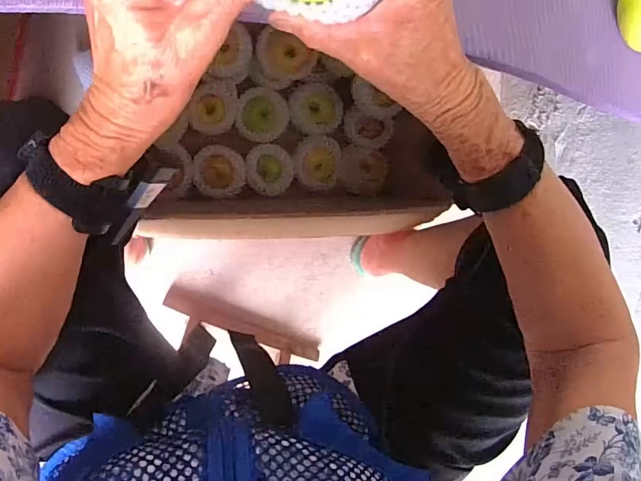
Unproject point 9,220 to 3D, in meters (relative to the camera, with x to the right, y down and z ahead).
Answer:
(-0.168, -0.007, 0.216)

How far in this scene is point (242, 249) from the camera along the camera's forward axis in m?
0.771

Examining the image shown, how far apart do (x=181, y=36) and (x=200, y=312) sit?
1.999ft

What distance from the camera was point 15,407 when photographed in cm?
24.8

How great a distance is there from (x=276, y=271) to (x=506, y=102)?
1.734 ft

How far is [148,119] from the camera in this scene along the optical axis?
0.209 meters

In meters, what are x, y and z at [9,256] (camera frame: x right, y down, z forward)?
(-0.169, 0.013, 0.218)

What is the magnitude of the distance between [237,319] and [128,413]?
1.322ft

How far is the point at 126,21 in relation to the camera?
0.560 ft

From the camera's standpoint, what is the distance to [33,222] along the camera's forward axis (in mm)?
220

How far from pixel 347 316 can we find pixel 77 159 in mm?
628

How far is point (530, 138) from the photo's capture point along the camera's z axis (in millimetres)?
273

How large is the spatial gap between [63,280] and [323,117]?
0.509 m

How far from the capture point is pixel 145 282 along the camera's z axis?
0.702 meters

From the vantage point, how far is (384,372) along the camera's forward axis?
1.414 feet

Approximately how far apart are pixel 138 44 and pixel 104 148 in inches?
2.31

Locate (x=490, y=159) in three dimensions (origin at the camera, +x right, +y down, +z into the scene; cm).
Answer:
(10.1, -4.3, 26.0)

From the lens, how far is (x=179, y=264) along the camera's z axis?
73.2 cm
